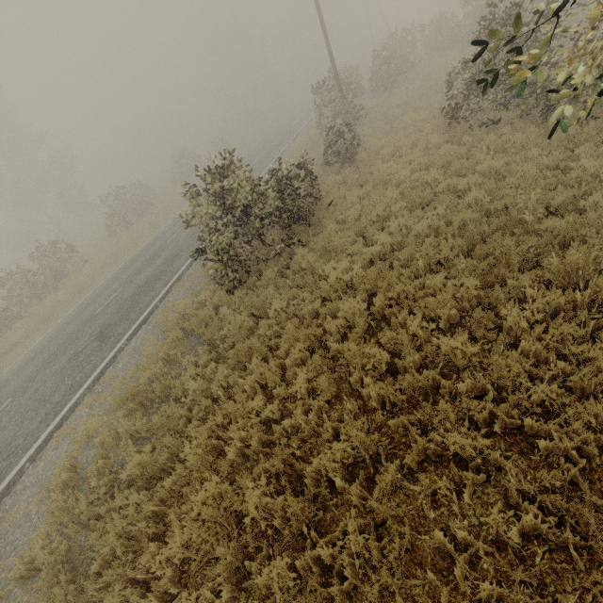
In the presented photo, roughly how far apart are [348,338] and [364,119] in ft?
62.5

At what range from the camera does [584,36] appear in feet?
9.71

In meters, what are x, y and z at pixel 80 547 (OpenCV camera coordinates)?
(-3.79, 4.23, 5.18)

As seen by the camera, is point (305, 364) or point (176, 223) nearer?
point (305, 364)

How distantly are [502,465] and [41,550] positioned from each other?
7.30 m

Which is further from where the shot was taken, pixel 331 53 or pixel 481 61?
pixel 331 53

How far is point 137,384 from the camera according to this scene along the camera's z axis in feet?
26.3

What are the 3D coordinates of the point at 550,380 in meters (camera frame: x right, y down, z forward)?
(3.42, 1.08, 4.14)

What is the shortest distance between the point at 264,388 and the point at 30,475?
6.07 m

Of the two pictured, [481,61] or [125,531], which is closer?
[125,531]

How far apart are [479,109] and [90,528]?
16.6 m

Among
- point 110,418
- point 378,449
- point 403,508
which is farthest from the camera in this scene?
point 110,418

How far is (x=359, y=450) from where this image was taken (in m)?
4.27

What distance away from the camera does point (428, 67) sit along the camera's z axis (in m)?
23.2

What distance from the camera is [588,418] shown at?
3285mm

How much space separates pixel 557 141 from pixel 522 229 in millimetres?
3702

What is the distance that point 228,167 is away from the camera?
933 centimetres

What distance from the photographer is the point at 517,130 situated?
956 centimetres

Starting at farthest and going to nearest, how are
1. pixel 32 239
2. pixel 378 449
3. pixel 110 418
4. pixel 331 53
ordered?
pixel 32 239
pixel 331 53
pixel 110 418
pixel 378 449

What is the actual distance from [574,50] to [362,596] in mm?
12644

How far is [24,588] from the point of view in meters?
4.98
